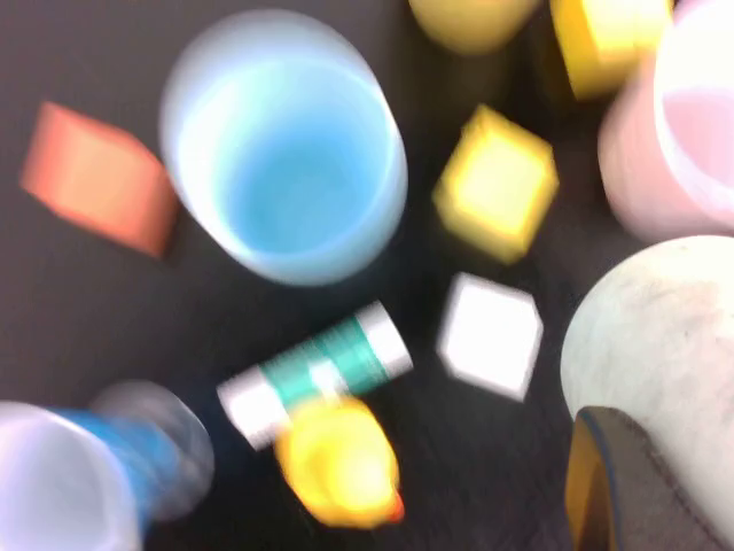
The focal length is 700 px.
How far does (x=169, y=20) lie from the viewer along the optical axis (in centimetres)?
35.9

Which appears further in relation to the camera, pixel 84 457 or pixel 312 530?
pixel 312 530

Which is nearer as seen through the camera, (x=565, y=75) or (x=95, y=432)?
(x=95, y=432)

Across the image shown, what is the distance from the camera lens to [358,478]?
290mm

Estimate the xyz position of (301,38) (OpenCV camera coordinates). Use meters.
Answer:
(-0.036, -0.127, 0.361)

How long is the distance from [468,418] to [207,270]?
0.147 m

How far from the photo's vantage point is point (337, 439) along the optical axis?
305mm

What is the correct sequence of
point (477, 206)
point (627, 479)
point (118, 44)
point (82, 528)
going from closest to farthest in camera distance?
point (627, 479)
point (82, 528)
point (477, 206)
point (118, 44)

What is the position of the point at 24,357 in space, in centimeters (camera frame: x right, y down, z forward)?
(-16.6, 3.5, 33.7)

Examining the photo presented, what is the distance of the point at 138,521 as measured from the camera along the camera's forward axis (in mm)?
214

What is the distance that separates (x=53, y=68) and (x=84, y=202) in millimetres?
100

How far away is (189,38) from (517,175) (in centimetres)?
18.1

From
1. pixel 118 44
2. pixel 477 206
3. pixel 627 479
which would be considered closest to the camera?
pixel 627 479

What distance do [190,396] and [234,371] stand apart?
2.3 centimetres

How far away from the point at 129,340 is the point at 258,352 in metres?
0.063

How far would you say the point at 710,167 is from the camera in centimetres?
33.4

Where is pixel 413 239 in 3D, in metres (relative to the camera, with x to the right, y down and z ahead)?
(0.022, -0.022, 0.348)

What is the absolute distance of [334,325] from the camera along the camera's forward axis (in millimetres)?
340

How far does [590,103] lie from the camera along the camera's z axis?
0.356m

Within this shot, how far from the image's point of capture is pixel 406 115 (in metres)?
0.357

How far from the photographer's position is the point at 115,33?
0.356 meters

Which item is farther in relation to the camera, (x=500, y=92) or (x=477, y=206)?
(x=500, y=92)

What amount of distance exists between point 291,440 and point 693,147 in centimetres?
23.3
